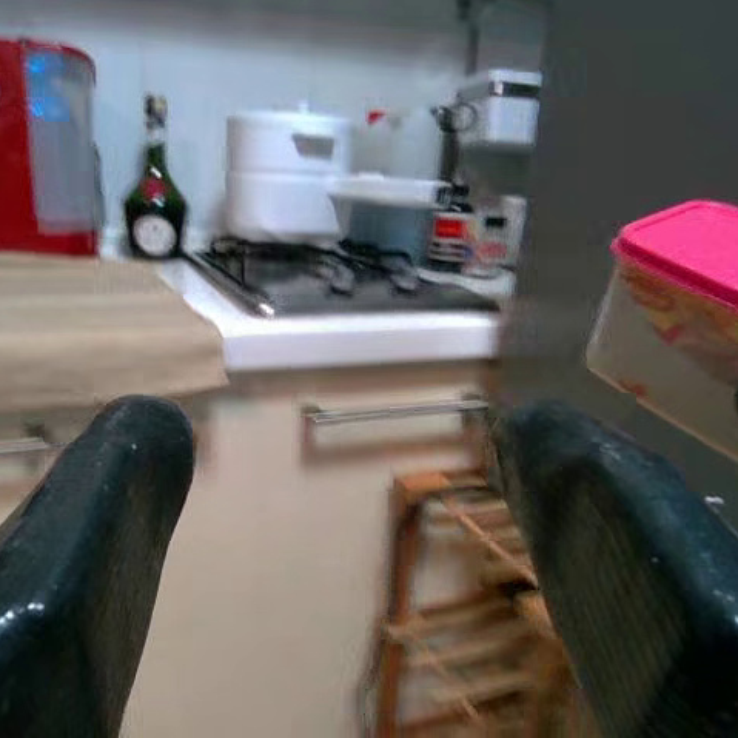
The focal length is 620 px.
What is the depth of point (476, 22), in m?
1.14
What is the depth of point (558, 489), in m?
0.08
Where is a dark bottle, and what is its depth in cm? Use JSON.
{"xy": [156, 207], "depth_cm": 92.5}
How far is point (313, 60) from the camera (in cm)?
105.6
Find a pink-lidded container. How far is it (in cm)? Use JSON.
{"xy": [689, 322], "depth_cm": 25.5}
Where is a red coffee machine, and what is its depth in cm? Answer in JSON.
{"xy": [11, 99], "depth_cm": 73.8}
